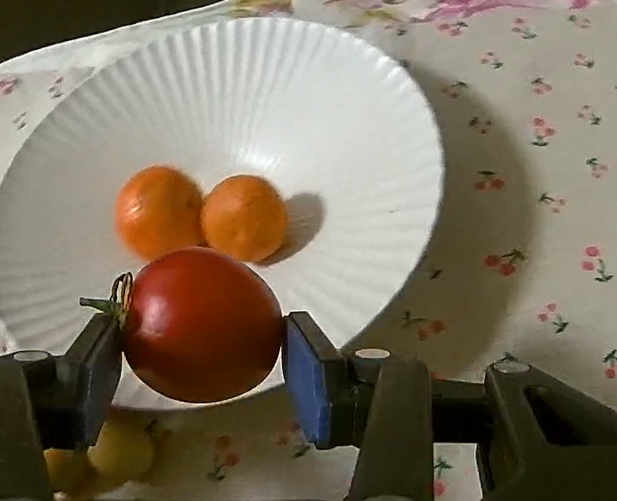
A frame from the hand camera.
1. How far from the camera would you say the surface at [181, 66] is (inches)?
12.9 inches.
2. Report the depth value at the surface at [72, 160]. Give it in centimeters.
31.2 centimeters.
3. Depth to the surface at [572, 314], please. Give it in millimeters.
253 millimeters.
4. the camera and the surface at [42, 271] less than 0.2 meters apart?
No.
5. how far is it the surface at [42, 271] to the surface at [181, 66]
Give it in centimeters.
13.4 centimeters.
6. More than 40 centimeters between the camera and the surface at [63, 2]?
Yes.
